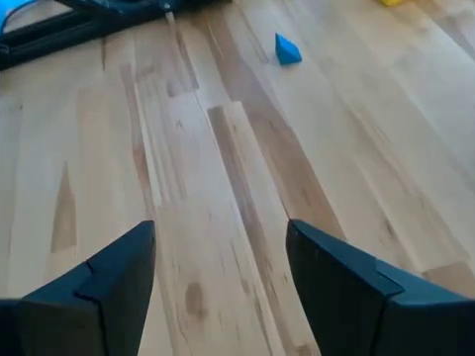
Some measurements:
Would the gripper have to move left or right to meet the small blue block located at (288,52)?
right
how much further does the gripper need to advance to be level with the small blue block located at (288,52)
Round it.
approximately 0.35 m
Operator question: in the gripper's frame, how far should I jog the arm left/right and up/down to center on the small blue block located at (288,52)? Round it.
right by 0.11 m, up by 0.06 m
